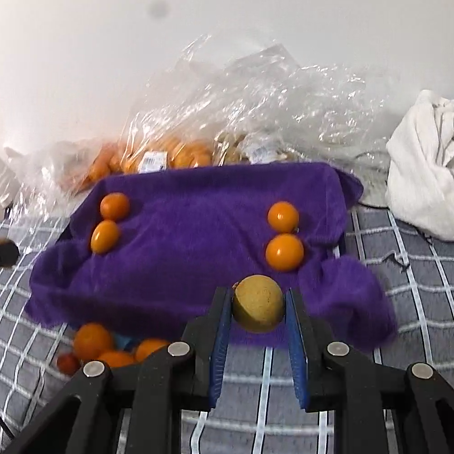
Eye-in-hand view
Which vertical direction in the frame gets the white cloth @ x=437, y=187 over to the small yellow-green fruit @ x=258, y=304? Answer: Down.
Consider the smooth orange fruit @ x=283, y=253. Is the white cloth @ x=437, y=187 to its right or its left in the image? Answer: Right.
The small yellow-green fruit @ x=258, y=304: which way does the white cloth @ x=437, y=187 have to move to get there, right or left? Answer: Left.
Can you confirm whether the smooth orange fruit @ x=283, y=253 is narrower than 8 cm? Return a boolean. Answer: True
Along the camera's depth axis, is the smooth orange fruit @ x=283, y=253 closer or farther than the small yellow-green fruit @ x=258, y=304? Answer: Farther.
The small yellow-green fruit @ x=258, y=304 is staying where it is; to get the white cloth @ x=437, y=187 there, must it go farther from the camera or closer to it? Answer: Closer.
